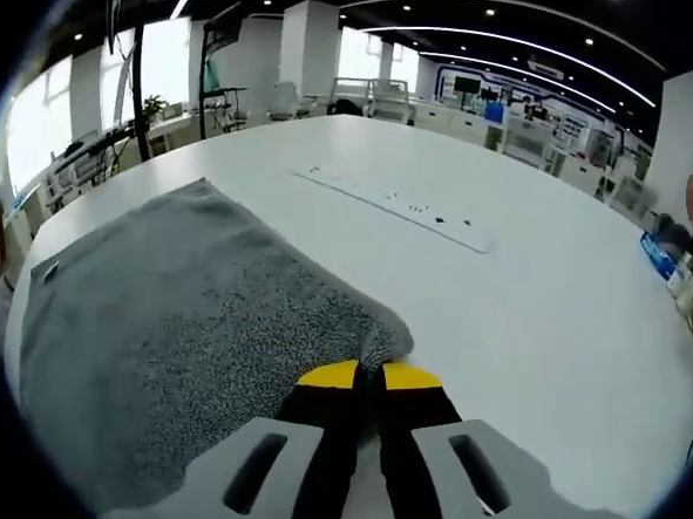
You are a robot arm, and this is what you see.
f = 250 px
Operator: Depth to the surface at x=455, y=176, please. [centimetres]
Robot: 37.7 centimetres
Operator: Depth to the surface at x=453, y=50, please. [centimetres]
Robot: 446.7 centimetres
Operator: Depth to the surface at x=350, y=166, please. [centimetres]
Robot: 37.1 centimetres
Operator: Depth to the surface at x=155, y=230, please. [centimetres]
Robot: 20.7 centimetres
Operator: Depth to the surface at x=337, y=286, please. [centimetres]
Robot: 15.2 centimetres
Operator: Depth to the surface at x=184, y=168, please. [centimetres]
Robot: 38.8 centimetres
